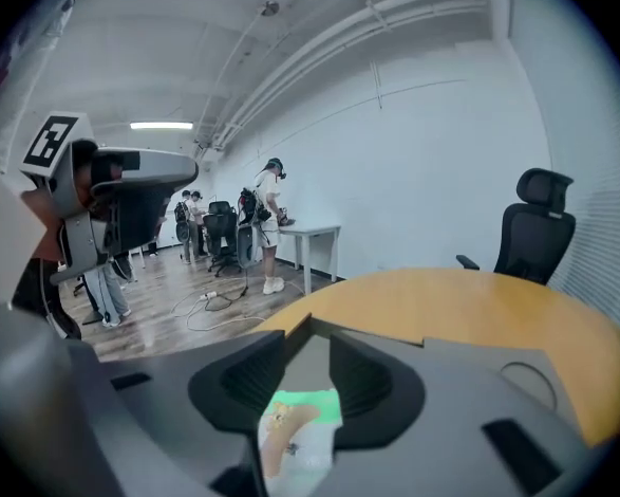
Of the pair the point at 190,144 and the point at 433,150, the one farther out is the point at 190,144.
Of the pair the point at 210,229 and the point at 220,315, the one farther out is the point at 210,229.
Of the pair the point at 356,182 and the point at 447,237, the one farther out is the point at 356,182.
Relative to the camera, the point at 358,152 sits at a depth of 1.55 m.
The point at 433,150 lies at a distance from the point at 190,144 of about 5.79 m.
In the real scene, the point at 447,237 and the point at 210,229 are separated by 2.80 m, point to point.
